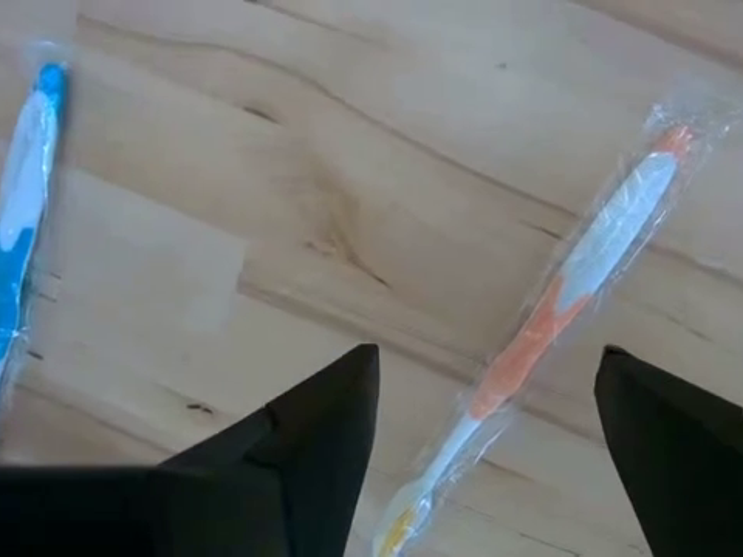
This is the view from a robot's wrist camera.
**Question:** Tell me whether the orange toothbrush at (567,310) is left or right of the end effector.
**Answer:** Right

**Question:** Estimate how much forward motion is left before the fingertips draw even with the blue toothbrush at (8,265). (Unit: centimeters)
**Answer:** About 9.1 cm

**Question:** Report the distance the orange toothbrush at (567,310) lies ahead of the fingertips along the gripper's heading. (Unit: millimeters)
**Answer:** About 64 mm

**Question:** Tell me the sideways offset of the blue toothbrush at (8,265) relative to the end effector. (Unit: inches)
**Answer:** Left: 7.2 in

